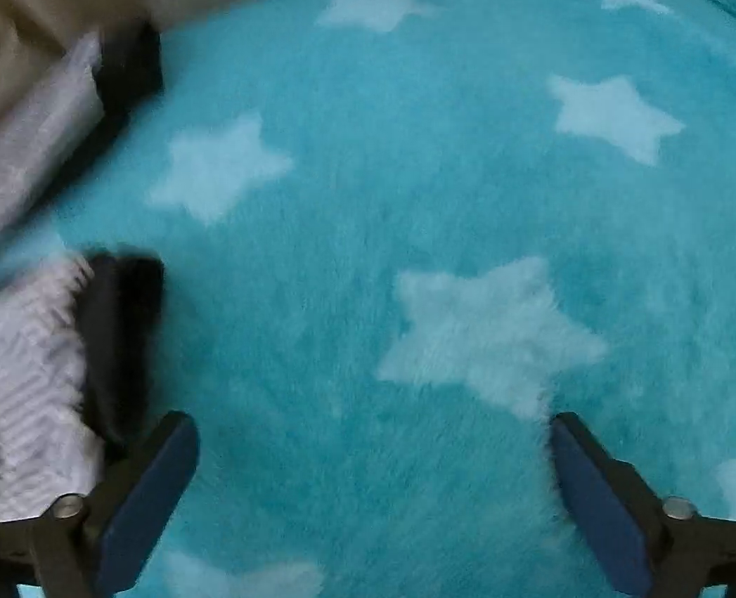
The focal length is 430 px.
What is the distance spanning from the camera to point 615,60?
0.470 feet

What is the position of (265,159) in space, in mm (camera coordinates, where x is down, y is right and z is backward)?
(-51, -38, -150)

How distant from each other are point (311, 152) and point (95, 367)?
4.00 inches

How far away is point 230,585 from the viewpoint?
0.101m

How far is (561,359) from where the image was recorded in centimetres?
10.9

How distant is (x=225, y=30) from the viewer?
18.7cm

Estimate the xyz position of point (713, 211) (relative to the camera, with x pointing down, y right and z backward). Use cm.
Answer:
(-3.0, 12.1, -11.4)

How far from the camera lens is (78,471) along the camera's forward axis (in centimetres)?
10.3

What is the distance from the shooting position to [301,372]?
12.1 cm

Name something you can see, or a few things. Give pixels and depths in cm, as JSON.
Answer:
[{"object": "blanket", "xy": [447, 159], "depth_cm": 13.7}]

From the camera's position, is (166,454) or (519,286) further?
(519,286)

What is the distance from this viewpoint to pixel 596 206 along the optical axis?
12.3 centimetres

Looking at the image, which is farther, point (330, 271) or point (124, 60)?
point (124, 60)

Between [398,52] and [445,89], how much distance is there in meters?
0.031

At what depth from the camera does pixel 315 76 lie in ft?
0.529

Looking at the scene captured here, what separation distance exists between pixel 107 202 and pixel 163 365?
0.084m

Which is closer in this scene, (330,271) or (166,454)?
(166,454)

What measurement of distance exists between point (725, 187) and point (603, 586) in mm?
140
